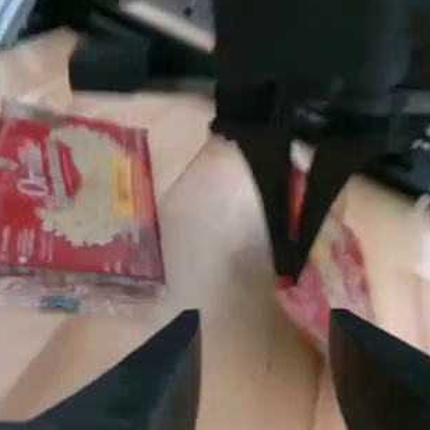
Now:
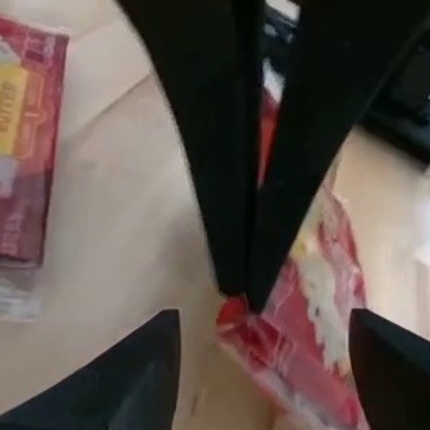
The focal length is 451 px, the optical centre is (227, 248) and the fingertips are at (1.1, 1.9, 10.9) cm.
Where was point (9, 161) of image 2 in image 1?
[133, 219]
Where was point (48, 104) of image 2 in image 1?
[145, 179]
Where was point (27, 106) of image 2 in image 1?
[134, 182]
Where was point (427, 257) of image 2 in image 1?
[421, 269]
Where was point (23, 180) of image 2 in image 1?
[144, 231]
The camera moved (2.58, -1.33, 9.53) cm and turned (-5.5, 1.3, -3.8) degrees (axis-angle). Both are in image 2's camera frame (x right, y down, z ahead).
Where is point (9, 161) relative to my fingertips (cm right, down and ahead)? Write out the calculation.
In image 1: (133, 219)
Lens distortion: small
With the camera's turn undone = (133, 219) rotated by (5.5, -1.3, 3.8) degrees = (125, 168)
Disparity in x = 125 - 9 = 116 px
Pixels from centre = 125 - 227 = -102 px
Depth = (focal length * move right - pixels from centre * move ahead) / disparity = (451 * 2.58 - (-102) * 9.53) / 116 = (1163.58 - (-972.06)) / 116 = 2135.64 / 116 = 18.4 cm
Right of the camera = (x - centre x) * depth / focal length = (9 - 227) * 18.4 / 451 = -8.9 cm
Down from the camera = (y - centre y) * depth / focal length = (161 - 248) * 18.4 / 451 = -3.5 cm
From the fingertips = (right, down, depth) - fingertips = (-8.9, -3.5, 18.4) - (1.1, 1.9, 10.9) = (-10.0, -5.4, 7.5) cm
If I closed now, would that point be between the fingertips? no
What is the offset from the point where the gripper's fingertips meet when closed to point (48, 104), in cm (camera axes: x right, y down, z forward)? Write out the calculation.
In image 1: (145, 179)
Lens distortion: small
With the camera's turn undone = (145, 179) rotated by (5.5, -1.3, 3.8) degrees = (139, 128)
Disparity in x = 139 - 48 = 91 px
Pixels from centre = 139 - 227 = -88 px
Depth = (focal length * move right - pixels from centre * move ahead) / disparity = (451 * 2.58 - (-88) * 9.53) / 91 = (1163.58 - (-838.64)) / 91 = 2002.22 / 91 = 22.0 cm
Right of the camera = (x - centre x) * depth / focal length = (48 - 227) * 22.0 / 451 = -8.7 cm
Down from the camera = (y - centre y) * depth / focal length = (104 - 248) * 22.0 / 451 = -7.0 cm
From the fingertips = (right, down, depth) - fingertips = (-8.7, -7.0, 22.0) - (1.1, 1.9, 10.9) = (-9.8, -8.9, 11.1) cm
If I closed now, would that point be between the fingertips? no
